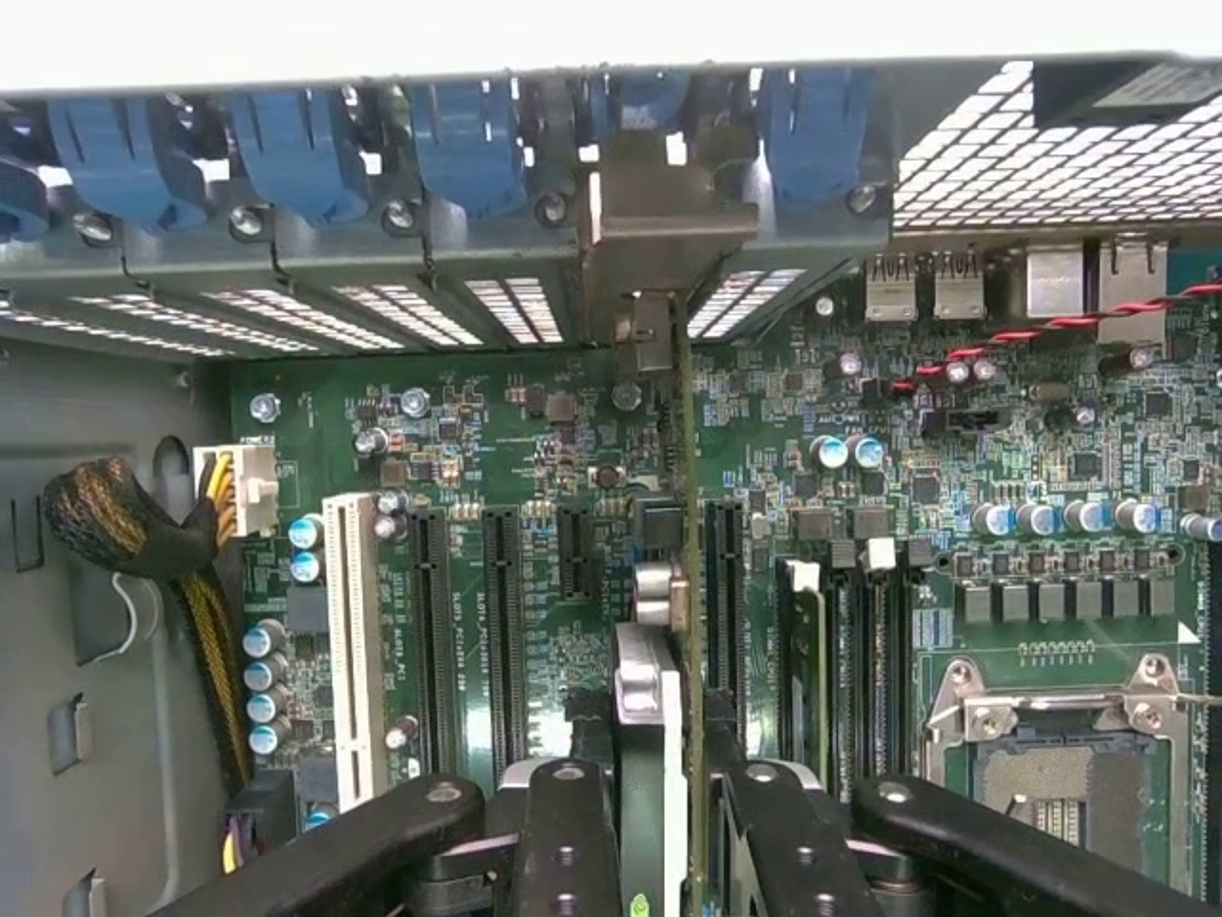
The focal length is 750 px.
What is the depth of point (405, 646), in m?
0.211
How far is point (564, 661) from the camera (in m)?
0.213
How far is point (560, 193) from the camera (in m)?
0.100
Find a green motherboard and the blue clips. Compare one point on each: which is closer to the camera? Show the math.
Green motherboard: pixel (554, 478), depth ≈ 21.1 cm
Blue clips: pixel (459, 144), depth ≈ 8.6 cm
Compare the depths: 8.6 < 21.1
Closer: blue clips
